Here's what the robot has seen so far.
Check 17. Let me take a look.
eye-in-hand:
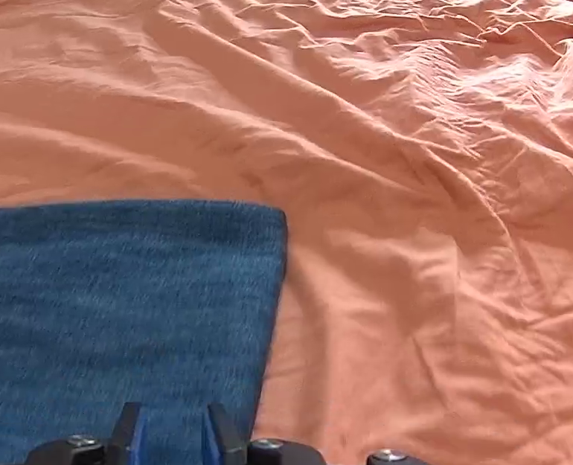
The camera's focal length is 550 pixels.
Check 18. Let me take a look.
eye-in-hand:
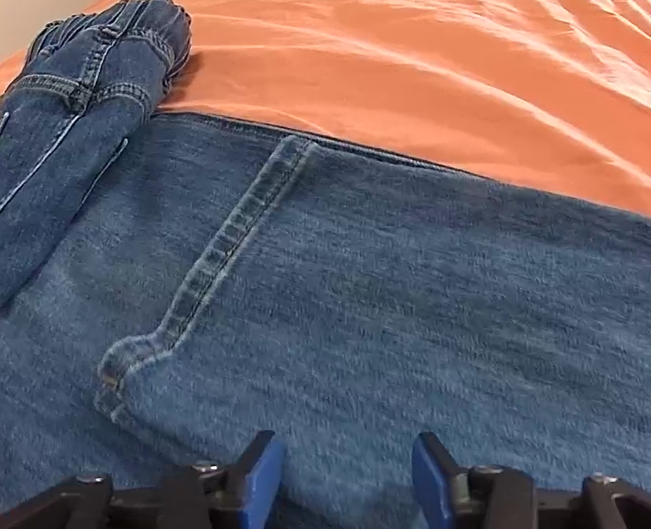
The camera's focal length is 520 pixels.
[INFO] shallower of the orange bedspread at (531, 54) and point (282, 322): point (282, 322)
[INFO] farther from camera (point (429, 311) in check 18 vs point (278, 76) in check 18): point (278, 76) in check 18
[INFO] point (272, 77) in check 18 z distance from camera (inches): 14.3
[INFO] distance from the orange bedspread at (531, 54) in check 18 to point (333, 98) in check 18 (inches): 6.0
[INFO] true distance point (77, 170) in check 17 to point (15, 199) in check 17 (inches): 1.7
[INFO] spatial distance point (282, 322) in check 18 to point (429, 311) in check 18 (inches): 2.4
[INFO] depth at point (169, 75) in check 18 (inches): 14.7
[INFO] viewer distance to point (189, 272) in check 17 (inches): 9.7
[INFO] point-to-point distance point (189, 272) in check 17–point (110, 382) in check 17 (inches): 2.5
